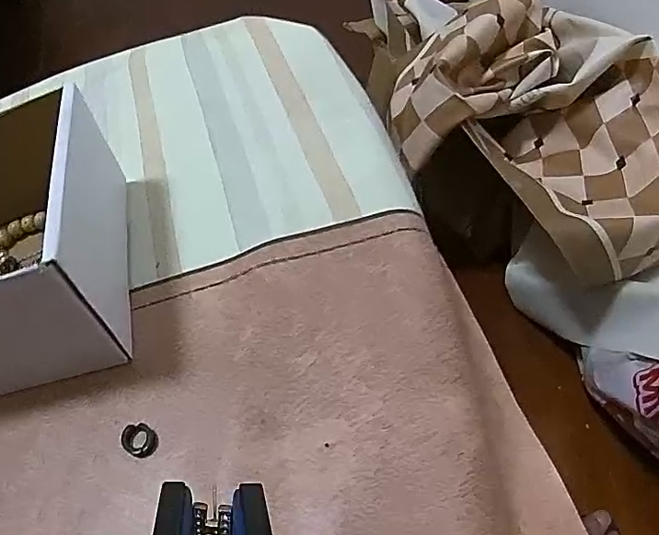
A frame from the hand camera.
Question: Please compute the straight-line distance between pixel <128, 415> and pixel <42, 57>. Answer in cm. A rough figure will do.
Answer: 155 cm

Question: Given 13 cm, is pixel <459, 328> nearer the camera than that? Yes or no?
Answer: no

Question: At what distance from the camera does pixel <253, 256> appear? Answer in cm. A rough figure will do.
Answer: 25 cm

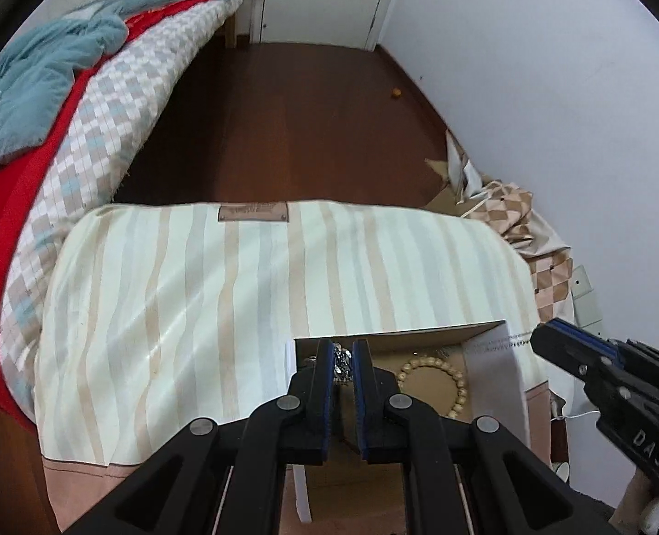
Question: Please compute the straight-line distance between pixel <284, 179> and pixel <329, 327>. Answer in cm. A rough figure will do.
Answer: 78 cm

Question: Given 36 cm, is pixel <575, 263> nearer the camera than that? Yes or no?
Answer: no

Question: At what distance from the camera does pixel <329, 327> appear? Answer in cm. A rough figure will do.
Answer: 25 cm

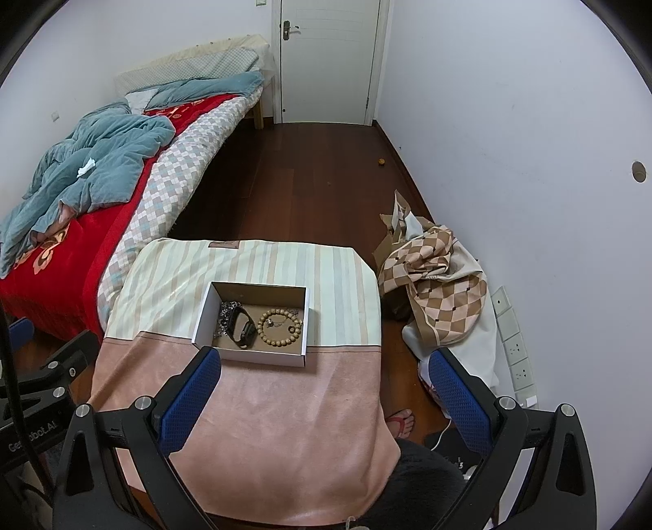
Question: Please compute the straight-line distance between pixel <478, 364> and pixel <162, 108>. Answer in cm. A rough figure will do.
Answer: 240 cm

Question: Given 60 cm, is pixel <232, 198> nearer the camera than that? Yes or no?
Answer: no

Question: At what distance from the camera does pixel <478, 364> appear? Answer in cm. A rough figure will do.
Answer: 66 cm

